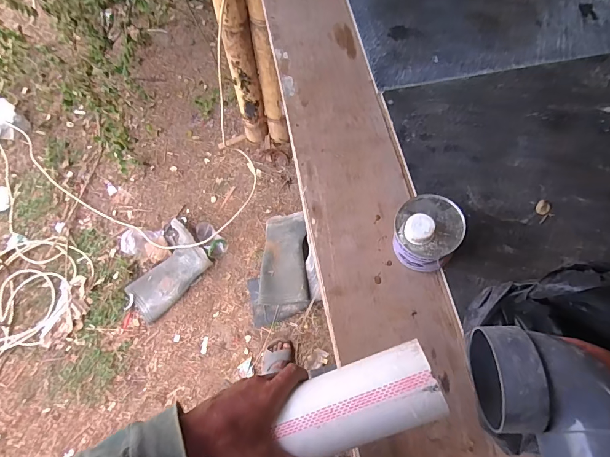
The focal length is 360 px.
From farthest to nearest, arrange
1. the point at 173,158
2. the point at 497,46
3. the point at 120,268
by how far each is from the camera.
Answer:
the point at 173,158
the point at 120,268
the point at 497,46

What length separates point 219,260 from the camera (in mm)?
1535

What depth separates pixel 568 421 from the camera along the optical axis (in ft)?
0.979

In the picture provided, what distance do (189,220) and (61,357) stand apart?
0.734m

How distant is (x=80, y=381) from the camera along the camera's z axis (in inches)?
54.75

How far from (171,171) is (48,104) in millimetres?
722

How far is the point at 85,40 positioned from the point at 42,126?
665 mm

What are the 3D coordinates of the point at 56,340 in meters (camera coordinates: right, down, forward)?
(-0.991, 0.448, 1.438)

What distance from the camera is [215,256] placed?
1.534m

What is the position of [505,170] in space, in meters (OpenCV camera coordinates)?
(0.370, -0.107, 0.666)

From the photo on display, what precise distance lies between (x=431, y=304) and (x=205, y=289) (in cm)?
110.2

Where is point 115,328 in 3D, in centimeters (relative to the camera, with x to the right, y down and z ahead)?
(-77.5, 41.2, 147.7)

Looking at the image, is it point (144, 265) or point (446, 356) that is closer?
point (446, 356)

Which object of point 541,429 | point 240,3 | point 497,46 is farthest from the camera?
point 240,3

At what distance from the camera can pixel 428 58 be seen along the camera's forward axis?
775mm

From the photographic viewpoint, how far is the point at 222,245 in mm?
1544

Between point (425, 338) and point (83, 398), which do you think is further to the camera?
point (83, 398)

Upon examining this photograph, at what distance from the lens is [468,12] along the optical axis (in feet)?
2.655

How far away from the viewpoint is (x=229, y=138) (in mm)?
1722

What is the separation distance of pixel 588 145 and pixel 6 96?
92.72 inches

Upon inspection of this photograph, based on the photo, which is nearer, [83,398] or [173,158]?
[83,398]

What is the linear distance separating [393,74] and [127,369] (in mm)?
1403

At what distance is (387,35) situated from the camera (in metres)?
0.804
